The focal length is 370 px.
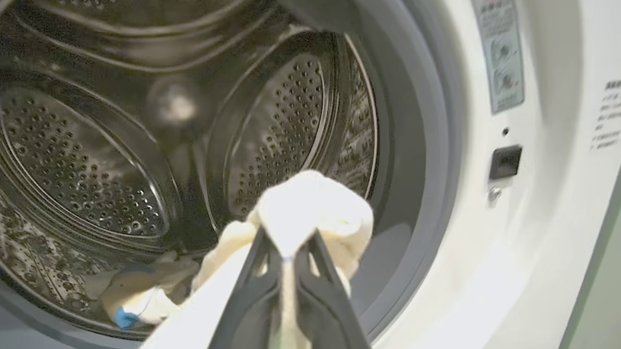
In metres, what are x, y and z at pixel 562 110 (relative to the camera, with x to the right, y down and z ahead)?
(0.160, -0.040, 0.241)

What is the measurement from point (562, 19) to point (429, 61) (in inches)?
3.20

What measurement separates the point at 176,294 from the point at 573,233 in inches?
12.68

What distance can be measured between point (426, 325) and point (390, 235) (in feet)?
0.28

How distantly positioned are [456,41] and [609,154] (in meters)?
0.15

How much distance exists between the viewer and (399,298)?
0.906 ft

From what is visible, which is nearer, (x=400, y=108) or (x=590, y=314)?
(x=400, y=108)

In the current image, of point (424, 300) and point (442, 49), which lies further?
point (424, 300)

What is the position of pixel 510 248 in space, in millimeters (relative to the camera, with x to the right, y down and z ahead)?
(151, 56, 287)

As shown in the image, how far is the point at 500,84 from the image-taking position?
0.23m

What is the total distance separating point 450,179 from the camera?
24.5 cm

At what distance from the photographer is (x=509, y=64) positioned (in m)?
0.23

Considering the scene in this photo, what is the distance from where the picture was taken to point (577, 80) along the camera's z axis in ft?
0.74

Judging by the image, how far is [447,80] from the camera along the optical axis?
0.21 m

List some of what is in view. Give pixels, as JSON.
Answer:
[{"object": "drum", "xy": [146, 101]}]

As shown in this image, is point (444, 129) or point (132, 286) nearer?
point (444, 129)

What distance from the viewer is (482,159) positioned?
0.820ft

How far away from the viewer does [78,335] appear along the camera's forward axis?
0.898 ft
